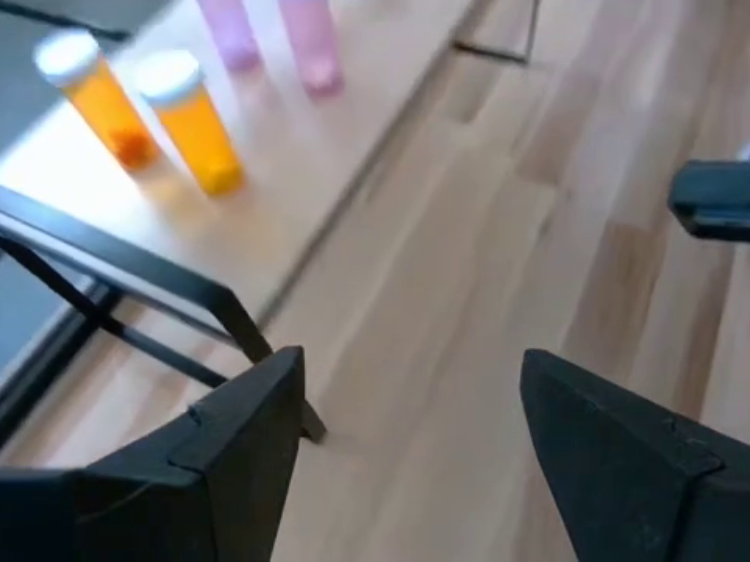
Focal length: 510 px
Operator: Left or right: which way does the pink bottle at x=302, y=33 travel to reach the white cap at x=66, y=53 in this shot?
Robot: left
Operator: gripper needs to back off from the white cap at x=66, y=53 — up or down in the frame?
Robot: down
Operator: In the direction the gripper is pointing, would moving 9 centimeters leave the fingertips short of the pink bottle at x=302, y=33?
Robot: yes
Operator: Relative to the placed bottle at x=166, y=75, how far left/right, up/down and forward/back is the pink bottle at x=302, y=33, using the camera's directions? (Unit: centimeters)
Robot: 4.6 right, then 4.2 up, then 5.2 forward
